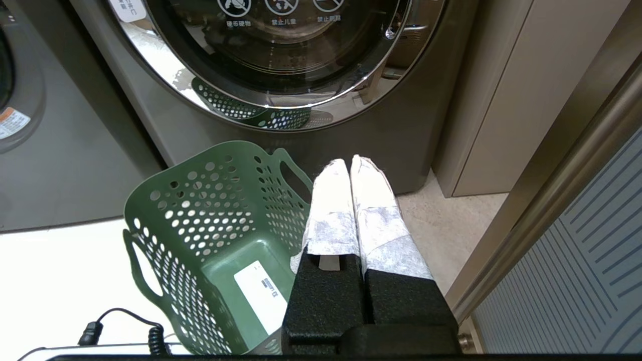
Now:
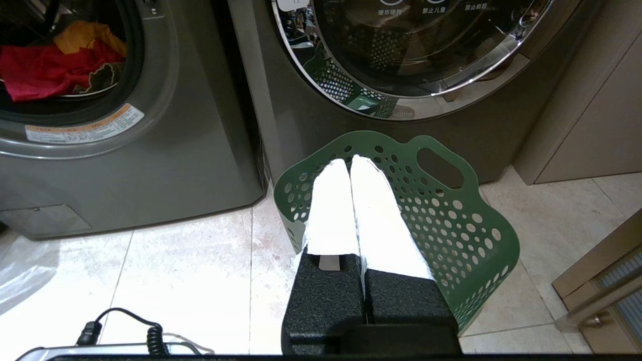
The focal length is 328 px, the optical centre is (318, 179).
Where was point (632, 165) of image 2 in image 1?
hidden
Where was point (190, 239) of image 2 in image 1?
[102, 239]
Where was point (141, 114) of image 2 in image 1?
[27, 118]
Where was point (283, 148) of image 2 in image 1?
[176, 154]
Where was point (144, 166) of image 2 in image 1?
[41, 168]
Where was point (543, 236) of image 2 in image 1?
[448, 252]
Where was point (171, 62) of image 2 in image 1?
[41, 69]
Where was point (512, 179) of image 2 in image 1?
[432, 191]
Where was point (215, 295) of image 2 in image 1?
[112, 296]
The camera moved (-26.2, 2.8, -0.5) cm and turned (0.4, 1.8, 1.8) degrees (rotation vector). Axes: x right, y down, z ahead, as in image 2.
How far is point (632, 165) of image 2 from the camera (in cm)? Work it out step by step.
In image 1: hidden, so can't triangulate
Depth ~ 87.3 cm
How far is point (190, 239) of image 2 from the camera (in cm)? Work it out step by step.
In image 1: (102, 239)
Lens distortion: small
Corrected for the turn = (102, 239) rotated by (-0.4, -1.8, -1.8) degrees = (89, 250)
Parallax in x = 89 - 190 = -101 px
Pixels from centre = 89 - 318 = -229 px
Depth = (focal length * move right - pixels from centre * move ahead) / parallax = (328 * (-26.2) - (-229) * (-0.5)) / (-101) = (-8593.6 - 114.5) / (-101) = -8708.1 / (-101) = 86.2 cm
